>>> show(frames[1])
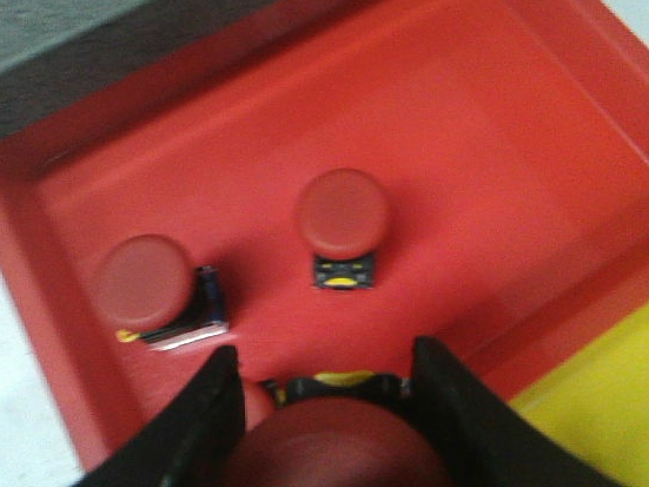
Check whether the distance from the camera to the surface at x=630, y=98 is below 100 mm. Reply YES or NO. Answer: NO
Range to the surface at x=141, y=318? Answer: It's 224 mm away.
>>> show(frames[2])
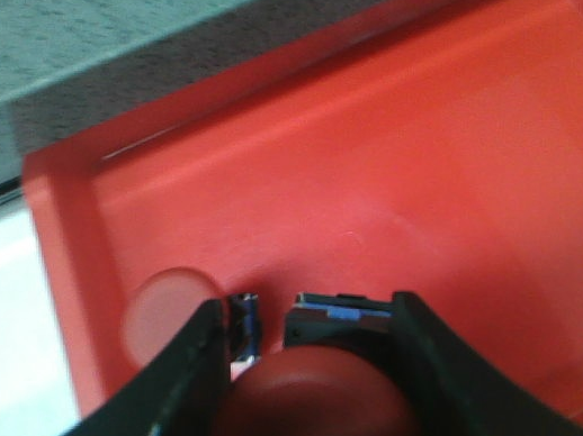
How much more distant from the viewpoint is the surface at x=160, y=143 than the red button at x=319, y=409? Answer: Looks like 226 mm.
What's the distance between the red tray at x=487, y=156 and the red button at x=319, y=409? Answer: I get 230 mm.
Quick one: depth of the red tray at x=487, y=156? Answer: I'd estimate 287 mm.
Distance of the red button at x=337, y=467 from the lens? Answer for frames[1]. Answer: 83 mm, roughly.
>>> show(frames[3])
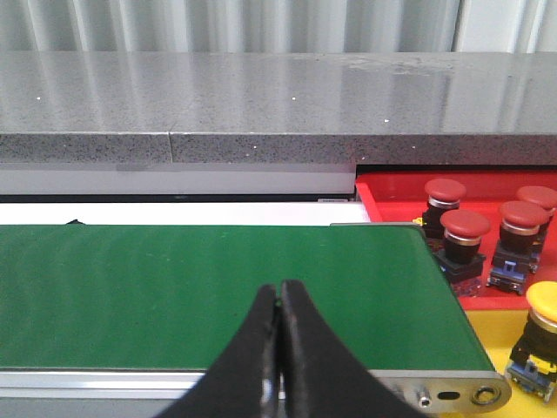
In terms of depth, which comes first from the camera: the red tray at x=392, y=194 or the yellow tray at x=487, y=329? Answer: The yellow tray is in front.
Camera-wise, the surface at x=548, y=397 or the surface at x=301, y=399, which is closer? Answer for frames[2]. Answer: The surface at x=301, y=399 is nearer.
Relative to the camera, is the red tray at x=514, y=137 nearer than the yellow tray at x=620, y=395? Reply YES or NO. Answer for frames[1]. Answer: NO
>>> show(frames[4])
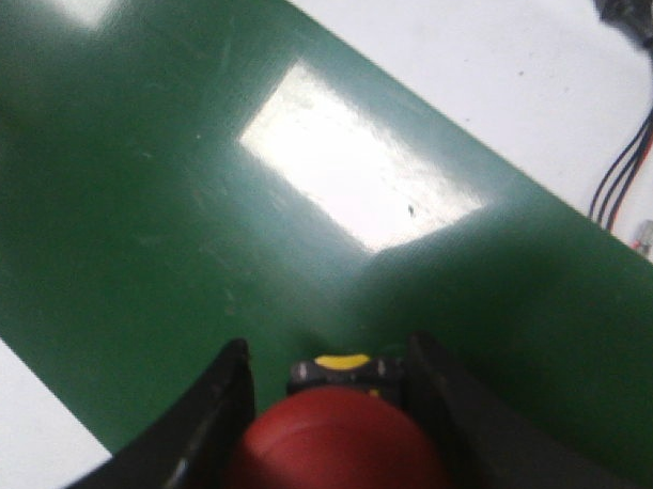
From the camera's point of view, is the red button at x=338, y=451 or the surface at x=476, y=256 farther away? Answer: My answer is the surface at x=476, y=256.
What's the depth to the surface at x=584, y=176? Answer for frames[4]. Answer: It's about 212 mm away.
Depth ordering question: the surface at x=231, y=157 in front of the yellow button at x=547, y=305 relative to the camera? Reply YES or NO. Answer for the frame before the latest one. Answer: NO
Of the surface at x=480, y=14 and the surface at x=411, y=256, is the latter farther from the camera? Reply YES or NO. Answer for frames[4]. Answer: NO
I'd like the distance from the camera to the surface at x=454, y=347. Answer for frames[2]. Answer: Roughly 89 mm from the viewpoint.
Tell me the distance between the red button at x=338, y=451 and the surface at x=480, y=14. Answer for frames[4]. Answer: That's roughly 202 mm.
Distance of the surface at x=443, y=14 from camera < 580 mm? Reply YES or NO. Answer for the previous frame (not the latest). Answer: NO
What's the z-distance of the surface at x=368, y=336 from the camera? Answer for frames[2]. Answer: The depth is 107 mm.
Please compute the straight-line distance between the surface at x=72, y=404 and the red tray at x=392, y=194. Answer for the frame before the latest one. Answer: Looks like 415 mm.
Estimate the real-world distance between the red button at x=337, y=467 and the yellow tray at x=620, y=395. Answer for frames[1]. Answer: Just about 241 mm.
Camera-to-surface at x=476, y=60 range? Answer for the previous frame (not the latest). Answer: About 935 mm from the camera.
